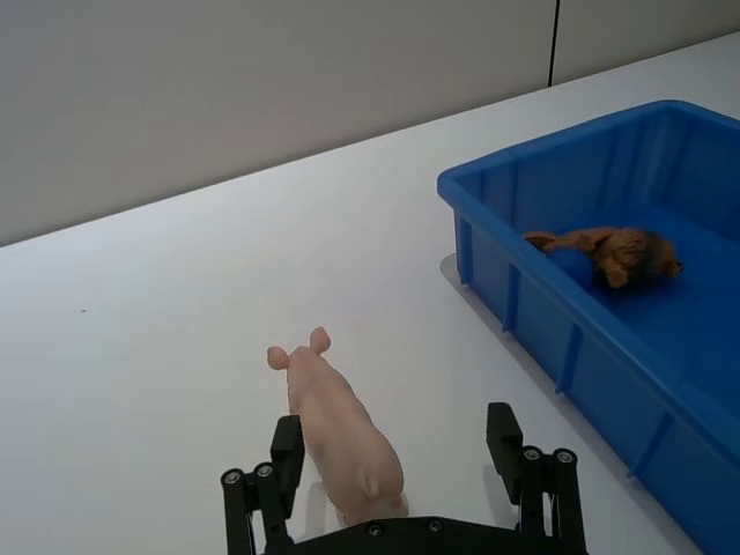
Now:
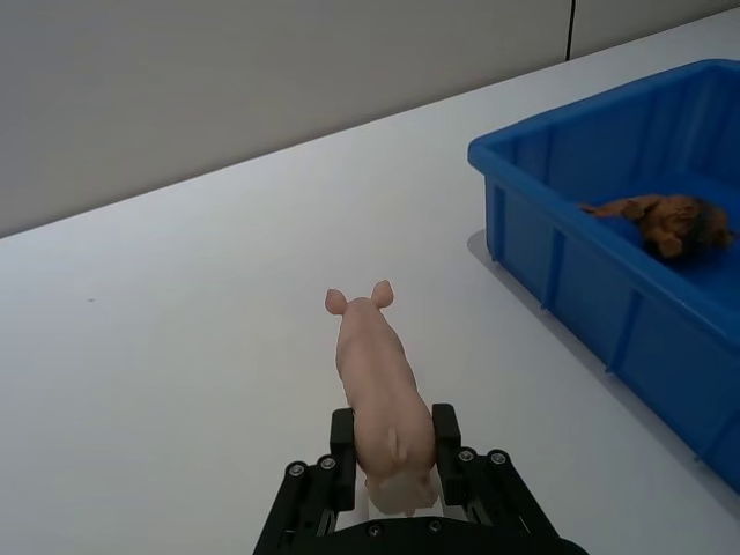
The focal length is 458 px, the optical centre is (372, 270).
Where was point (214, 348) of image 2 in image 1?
[198, 361]
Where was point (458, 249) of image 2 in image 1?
[431, 271]
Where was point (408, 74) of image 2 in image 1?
[395, 97]
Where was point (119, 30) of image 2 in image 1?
[117, 54]
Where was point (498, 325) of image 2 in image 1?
[463, 345]
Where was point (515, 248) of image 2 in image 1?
[480, 273]
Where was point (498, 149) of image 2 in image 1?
[465, 182]
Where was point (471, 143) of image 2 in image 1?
[440, 176]
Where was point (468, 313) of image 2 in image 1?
[436, 334]
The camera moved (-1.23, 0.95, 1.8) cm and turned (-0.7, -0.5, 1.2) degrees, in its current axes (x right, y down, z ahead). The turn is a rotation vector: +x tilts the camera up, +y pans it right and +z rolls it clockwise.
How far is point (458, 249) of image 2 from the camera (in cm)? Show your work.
Match in image 1: (431, 271)
Lens distortion: small
With the camera's turn undone = (431, 271) rotated by (0.7, 0.5, -1.2) degrees = (435, 264)
Parallax in x = 435 - 458 = -23 px
Pixels from centre = 435 - 372 = 63 px
Depth = (focal length * move right - pixels from centre * move ahead) / parallax = (458 * (-1.23) - 63 * 1.8) / (-23) = (-563.34 - 113.4) / (-23) = -676.74 / (-23) = 29.4 cm
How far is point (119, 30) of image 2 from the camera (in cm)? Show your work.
Match in image 1: (117, 54)
Lens distortion: small
With the camera's turn undone = (117, 54) rotated by (0.7, 0.5, -1.2) degrees = (116, 54)
Parallax in y = 54 - 30 = 24 px
Pixels from centre = 54 - 270 = -216 px
Depth = (focal length * move down - pixels from centre * move ahead) / parallax = (458 * 0.95 - (-216) * 1.8) / 24 = (435.1 - (-388.8)) / 24 = 823.9 / 24 = 34.3 cm
